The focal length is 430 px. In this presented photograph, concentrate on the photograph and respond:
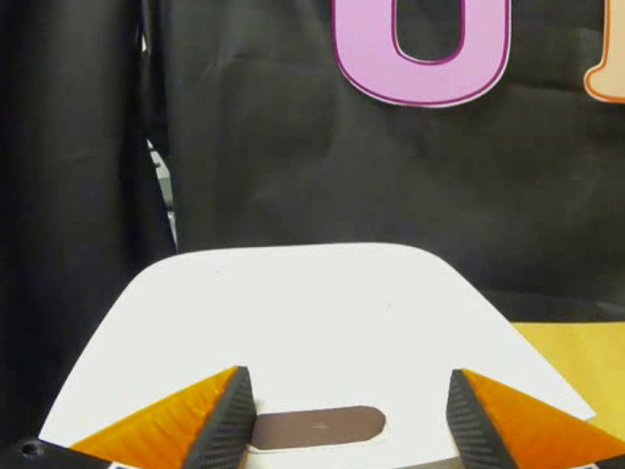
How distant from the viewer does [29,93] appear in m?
0.439

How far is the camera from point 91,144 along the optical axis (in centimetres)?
54.1

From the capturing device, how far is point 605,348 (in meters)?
0.392

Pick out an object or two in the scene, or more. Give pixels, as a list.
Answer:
- white rice cooker (300,336)
- dark oval button (319,428)

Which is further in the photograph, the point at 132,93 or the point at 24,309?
the point at 132,93

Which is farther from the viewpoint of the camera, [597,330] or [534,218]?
[534,218]

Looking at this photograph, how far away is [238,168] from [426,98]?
304mm

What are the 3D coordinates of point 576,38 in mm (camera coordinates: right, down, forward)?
(337, -281, 410)

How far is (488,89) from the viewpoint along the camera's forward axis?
0.491 metres

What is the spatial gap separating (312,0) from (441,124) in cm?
28.2

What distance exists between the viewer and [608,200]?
50.5cm

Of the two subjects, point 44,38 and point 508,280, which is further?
point 508,280

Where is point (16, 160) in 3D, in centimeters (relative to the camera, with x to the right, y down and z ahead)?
(-39.2, -9.7, 44.8)

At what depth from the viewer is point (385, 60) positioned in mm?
526

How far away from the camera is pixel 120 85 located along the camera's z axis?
1.803ft

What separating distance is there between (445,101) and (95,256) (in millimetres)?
574

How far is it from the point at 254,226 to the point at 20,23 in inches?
19.79

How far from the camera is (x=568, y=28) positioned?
16.04 inches
